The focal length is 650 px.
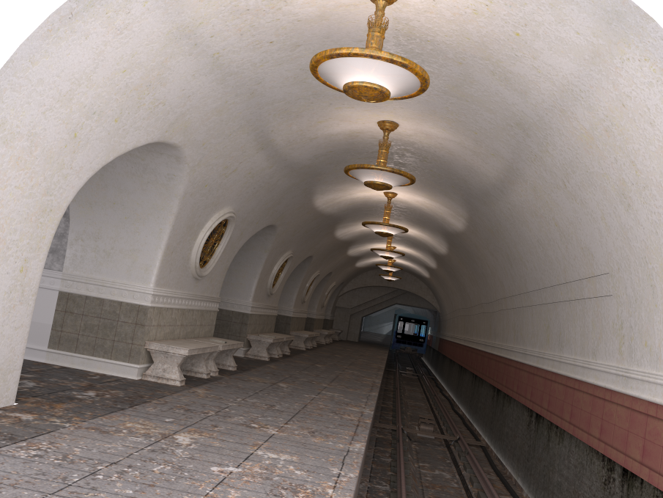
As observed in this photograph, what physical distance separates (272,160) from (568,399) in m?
5.35

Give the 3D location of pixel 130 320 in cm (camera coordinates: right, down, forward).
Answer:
(-268, 96, 864)

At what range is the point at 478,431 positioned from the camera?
1601cm

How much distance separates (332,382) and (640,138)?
324 inches

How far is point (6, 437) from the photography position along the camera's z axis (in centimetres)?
471

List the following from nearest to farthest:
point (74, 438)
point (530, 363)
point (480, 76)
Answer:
point (74, 438), point (480, 76), point (530, 363)

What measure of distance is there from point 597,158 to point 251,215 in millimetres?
6695

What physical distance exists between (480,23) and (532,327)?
6714mm

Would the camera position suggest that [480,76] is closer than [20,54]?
No

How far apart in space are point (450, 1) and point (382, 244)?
1779 centimetres

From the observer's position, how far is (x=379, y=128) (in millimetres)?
9387

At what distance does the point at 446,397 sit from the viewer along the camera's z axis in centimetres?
2275

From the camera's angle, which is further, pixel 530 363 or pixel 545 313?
pixel 530 363

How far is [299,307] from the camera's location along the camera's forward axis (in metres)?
21.9

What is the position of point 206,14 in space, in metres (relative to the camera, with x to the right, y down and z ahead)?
(-1.05, -1.97, 5.50)

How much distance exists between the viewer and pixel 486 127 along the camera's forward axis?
777 centimetres

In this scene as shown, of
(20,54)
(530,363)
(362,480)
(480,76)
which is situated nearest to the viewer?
(20,54)

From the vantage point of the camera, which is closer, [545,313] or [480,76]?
[480,76]

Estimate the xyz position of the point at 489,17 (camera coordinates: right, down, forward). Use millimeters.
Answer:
(1303, -1905, 5378)

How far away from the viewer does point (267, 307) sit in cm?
1628

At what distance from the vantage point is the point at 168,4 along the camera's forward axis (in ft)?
16.9

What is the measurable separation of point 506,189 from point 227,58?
15.3ft

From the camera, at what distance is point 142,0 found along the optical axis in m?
4.93
